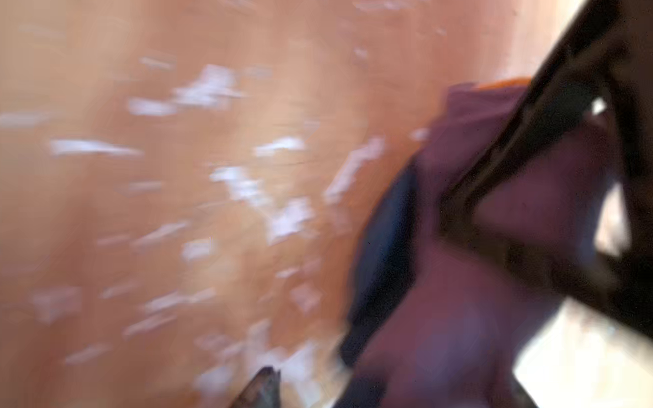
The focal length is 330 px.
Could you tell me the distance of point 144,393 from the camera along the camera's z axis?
138mm

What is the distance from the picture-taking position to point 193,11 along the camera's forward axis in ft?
0.432

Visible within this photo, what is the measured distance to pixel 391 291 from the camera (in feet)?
0.437

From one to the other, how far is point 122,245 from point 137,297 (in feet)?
0.061

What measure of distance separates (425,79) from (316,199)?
2.52 inches

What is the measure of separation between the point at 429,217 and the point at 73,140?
13.1 cm

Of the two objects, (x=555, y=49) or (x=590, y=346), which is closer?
(x=555, y=49)

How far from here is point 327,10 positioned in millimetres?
131

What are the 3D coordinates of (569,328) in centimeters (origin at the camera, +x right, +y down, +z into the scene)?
(10.8, 5.2, 13.6)

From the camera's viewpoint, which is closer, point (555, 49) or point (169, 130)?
point (555, 49)

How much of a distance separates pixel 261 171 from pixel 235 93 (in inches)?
1.16

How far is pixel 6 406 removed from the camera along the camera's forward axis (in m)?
0.138

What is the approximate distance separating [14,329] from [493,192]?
169mm

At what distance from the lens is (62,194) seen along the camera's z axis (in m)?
0.135

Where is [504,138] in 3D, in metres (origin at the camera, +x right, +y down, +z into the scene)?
(0.048, -0.016, 0.083)

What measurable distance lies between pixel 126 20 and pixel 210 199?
67 millimetres

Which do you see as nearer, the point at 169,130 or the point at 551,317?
the point at 551,317

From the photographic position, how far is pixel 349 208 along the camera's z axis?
134 mm

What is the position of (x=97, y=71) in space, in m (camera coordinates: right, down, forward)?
(-0.081, -0.045, 0.133)

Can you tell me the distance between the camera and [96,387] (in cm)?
13.8

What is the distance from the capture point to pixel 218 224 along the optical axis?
0.443ft
